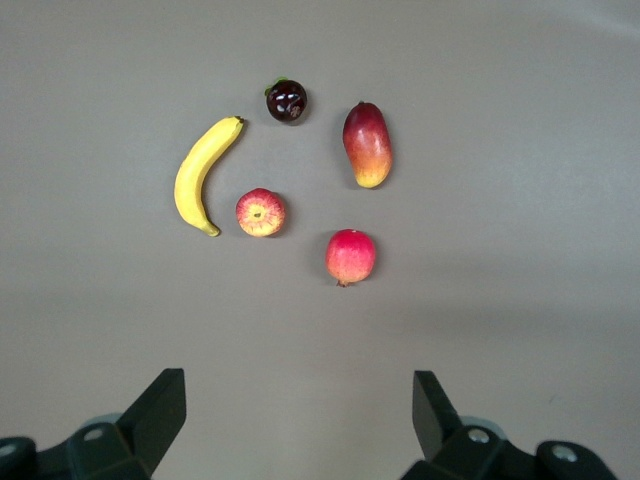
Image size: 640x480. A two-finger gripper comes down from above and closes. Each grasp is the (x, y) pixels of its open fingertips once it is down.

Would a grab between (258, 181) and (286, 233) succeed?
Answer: Yes

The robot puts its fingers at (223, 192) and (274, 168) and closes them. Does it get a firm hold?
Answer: No

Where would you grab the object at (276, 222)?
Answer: [[260, 183], [265, 241]]

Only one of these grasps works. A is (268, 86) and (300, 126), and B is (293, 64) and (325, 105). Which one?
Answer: A

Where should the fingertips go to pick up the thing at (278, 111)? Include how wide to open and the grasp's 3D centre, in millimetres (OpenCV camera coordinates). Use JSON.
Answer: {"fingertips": [[266, 118], [310, 88]], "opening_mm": 82, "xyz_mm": [-54, -216, 593]}

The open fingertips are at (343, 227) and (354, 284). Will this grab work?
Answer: Yes

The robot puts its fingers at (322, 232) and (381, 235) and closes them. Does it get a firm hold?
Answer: No

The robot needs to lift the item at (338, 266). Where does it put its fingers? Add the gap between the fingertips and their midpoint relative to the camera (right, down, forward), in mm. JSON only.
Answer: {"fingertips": [[320, 253], [380, 257]], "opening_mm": 90, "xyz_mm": [41, 17, 589]}

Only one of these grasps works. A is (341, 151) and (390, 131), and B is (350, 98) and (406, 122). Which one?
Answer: A

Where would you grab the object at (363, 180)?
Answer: [[339, 153], [395, 137]]

